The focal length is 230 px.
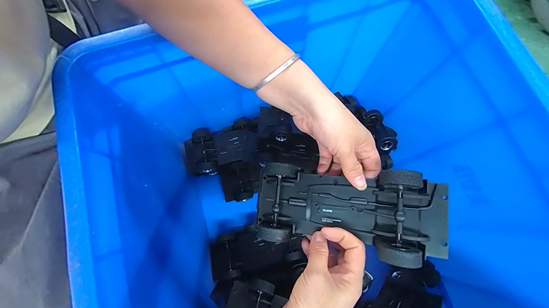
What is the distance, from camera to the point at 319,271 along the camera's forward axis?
0.210 m

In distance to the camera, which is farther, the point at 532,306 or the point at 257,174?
the point at 257,174

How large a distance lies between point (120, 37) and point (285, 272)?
44.6cm

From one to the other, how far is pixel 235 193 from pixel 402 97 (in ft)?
1.289

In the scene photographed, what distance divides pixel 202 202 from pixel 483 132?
1.731 feet

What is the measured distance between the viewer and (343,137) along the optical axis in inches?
8.68

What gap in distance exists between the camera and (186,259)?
409mm

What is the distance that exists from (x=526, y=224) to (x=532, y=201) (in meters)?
0.036

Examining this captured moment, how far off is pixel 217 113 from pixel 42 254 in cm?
34.4

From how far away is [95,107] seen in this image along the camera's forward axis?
27.0 centimetres

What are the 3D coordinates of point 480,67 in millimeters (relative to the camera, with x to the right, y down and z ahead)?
(256, -109, 291)

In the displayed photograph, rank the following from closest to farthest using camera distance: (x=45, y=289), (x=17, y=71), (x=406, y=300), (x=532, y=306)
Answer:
(x=17, y=71)
(x=45, y=289)
(x=532, y=306)
(x=406, y=300)

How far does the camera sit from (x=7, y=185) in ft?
0.807

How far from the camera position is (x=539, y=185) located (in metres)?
0.268

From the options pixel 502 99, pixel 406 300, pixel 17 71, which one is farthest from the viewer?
pixel 406 300

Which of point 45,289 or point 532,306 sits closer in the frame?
point 45,289

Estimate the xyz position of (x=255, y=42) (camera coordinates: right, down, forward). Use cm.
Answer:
(-1.8, -10.3, 21.5)

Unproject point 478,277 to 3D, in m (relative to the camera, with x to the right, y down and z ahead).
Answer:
(0.343, 0.209, 0.394)

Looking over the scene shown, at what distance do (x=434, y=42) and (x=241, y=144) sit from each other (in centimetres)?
38.0

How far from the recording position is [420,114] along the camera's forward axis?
1.324 ft

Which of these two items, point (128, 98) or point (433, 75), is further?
point (433, 75)

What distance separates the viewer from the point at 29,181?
258 millimetres

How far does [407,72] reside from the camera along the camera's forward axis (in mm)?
398
